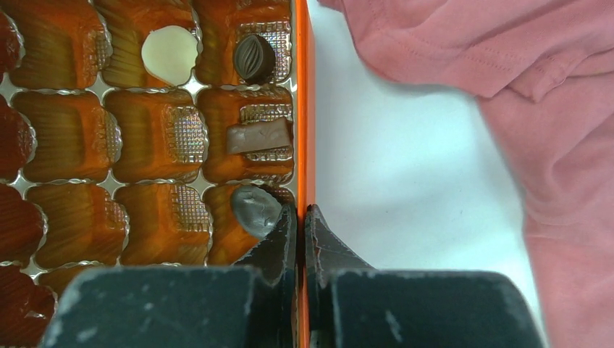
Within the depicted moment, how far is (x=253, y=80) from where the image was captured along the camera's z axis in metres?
0.171

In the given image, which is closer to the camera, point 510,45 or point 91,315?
point 91,315

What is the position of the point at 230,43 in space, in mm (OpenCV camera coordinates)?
(-43, -76, 179)

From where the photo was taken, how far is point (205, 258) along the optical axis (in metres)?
0.182

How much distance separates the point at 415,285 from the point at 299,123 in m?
0.110

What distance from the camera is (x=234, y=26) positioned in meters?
0.175

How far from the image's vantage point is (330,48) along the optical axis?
0.600 ft

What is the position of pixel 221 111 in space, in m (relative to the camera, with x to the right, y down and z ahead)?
(-0.048, -0.037, 0.180)

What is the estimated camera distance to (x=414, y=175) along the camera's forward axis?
19.4cm

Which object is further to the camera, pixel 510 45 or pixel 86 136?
pixel 86 136

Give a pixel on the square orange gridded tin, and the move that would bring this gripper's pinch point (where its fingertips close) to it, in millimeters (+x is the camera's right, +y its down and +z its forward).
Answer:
(301, 109), offset (0, -46, -12)

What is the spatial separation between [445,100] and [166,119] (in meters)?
0.168

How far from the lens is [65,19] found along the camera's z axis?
0.532 feet

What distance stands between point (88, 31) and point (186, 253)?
0.136 meters

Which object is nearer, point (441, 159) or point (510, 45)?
point (510, 45)

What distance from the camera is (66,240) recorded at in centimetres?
17.4

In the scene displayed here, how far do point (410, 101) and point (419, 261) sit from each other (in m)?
0.101

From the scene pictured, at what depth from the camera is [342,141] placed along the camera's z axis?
19.2cm
